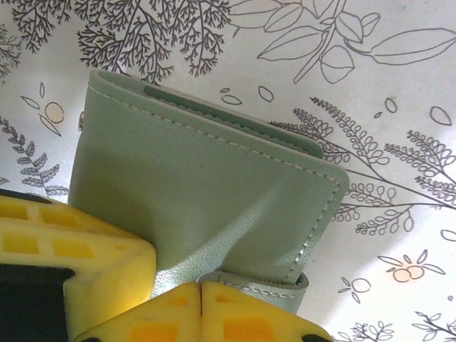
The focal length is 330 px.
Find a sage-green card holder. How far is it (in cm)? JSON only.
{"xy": [233, 197], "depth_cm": 9.0}
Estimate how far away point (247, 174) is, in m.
0.087
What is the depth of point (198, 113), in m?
0.098
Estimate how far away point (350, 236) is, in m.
0.104
